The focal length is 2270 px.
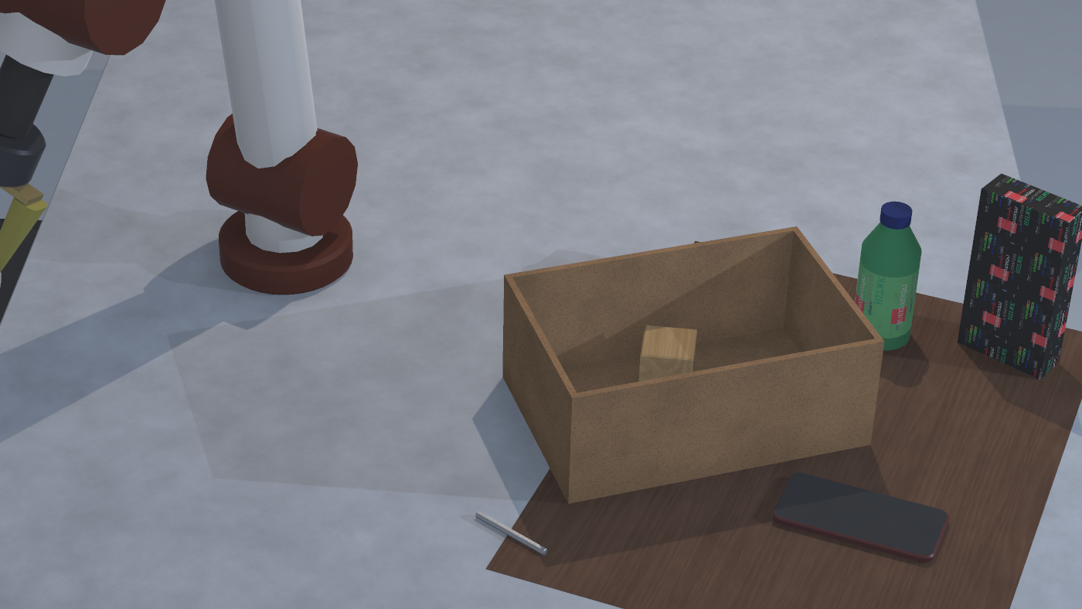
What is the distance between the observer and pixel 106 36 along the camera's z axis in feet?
5.676

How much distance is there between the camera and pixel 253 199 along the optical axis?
89.58 inches

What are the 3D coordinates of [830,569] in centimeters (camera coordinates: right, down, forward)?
(25.4, 23.2, 199.1)

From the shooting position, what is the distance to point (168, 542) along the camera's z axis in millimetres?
2002

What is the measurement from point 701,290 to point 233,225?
50.0 centimetres

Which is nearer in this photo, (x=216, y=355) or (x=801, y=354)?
(x=801, y=354)

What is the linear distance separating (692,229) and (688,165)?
13.1cm

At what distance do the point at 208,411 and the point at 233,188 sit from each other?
0.250 m

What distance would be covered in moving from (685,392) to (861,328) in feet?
0.622

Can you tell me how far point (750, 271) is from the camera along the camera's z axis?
87.69 inches

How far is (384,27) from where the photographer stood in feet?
9.165

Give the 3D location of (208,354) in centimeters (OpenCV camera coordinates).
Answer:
(-32.7, 4.9, 223.2)

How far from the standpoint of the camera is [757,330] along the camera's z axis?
2.273 m

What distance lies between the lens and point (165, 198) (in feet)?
8.081

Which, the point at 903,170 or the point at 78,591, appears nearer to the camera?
the point at 78,591

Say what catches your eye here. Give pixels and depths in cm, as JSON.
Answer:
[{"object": "block", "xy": [667, 352], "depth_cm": 215.9}]

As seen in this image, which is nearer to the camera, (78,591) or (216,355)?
(78,591)

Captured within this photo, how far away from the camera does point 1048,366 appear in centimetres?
222.9
